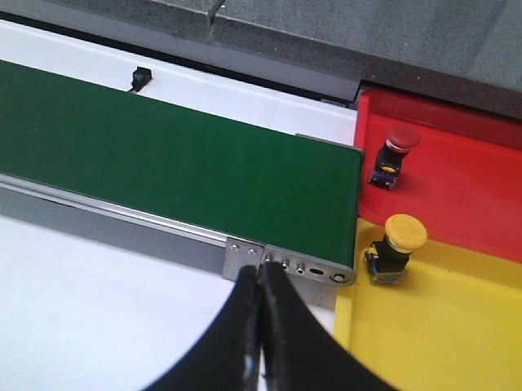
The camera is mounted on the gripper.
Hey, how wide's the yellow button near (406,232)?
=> 3.6 cm.
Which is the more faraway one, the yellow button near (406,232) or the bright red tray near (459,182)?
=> The bright red tray.
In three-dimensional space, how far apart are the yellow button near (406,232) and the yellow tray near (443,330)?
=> 10.6 cm.
